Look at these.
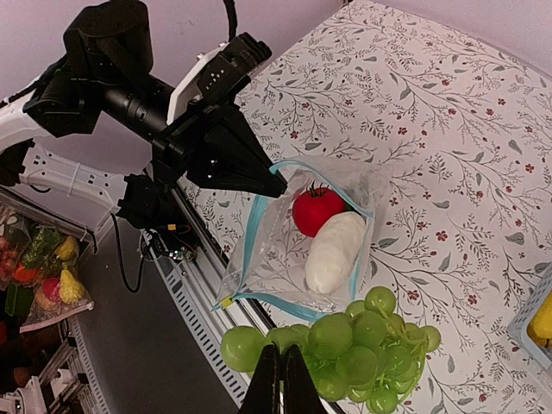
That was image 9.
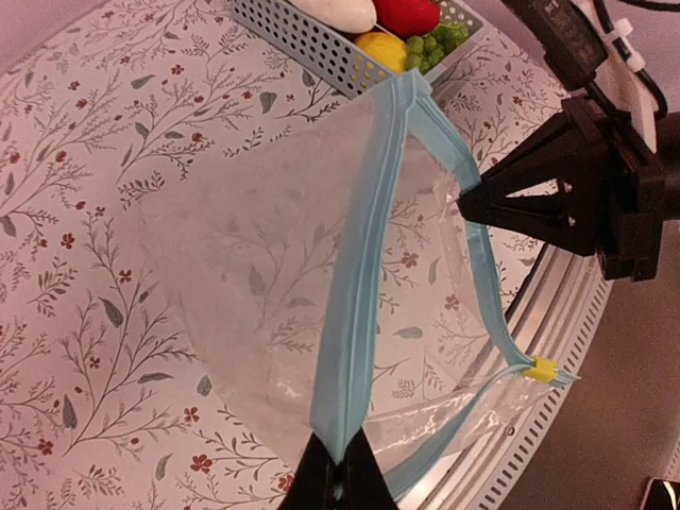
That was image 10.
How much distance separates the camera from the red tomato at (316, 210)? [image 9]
Roughly 15.9in from the viewpoint.

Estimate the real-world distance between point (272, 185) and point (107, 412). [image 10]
Estimated: 10.7in.

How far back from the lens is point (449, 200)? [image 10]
I'd say 14.9in.

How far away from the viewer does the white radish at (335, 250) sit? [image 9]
13.0in, roughly.

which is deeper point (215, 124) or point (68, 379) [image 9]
Probably point (68, 379).

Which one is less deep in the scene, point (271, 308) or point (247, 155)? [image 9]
Point (247, 155), I think.

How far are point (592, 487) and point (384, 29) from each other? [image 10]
Close to 24.5in.

